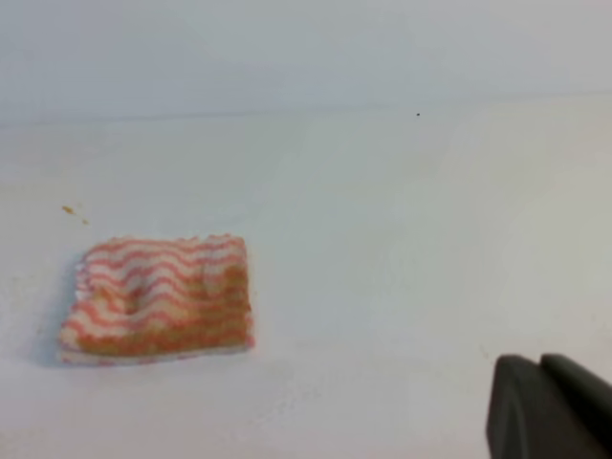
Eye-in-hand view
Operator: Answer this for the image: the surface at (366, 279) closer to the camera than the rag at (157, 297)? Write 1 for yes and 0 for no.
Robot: 0
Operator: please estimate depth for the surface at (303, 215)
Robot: about 0.46 m
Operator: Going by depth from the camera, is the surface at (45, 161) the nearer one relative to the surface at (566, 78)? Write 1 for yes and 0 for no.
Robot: 1
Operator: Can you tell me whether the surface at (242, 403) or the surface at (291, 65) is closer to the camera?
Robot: the surface at (242, 403)
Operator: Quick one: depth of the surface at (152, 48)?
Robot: about 0.55 m
